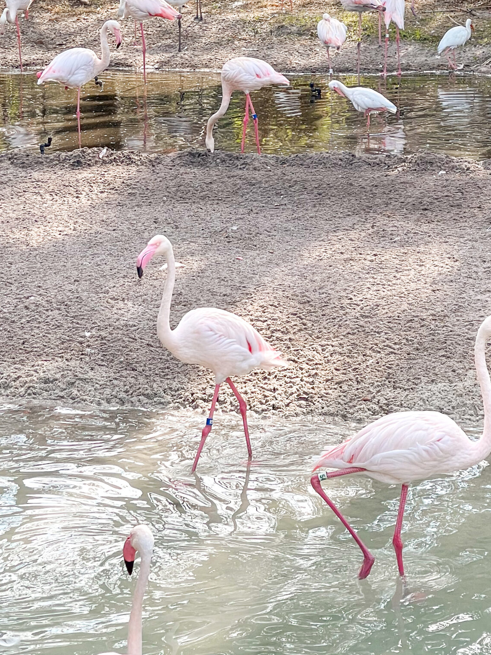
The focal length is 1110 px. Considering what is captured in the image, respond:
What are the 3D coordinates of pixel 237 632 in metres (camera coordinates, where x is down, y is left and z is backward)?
(1.04, 0.03, -3.83)

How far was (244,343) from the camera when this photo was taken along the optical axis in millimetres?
4916

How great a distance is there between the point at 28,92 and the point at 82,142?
274 centimetres

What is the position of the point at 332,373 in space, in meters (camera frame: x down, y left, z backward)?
(0.23, -0.43, -5.50)

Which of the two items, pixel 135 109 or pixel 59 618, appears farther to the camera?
pixel 135 109

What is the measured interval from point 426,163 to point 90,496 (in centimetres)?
461

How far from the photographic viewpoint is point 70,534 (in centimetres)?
438

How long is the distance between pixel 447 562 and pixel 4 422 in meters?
2.21

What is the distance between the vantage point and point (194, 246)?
697cm

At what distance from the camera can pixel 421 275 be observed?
638 cm

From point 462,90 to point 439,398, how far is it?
271 inches

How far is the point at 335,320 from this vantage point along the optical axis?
19.5 ft

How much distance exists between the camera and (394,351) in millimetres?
5617

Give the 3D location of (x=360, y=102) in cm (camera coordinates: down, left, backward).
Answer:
(-192, -99, -940)

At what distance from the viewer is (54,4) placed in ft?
51.0

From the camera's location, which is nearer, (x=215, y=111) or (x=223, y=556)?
(x=223, y=556)

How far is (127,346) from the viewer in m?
5.82

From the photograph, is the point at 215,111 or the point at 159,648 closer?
the point at 159,648

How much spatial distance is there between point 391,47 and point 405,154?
485 centimetres

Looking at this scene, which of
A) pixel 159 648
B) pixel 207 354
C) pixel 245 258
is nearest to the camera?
pixel 159 648

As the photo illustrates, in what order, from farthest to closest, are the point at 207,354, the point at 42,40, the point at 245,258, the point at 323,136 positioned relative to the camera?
the point at 42,40
the point at 323,136
the point at 245,258
the point at 207,354

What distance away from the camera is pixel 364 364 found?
555 centimetres

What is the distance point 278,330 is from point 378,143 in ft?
13.0
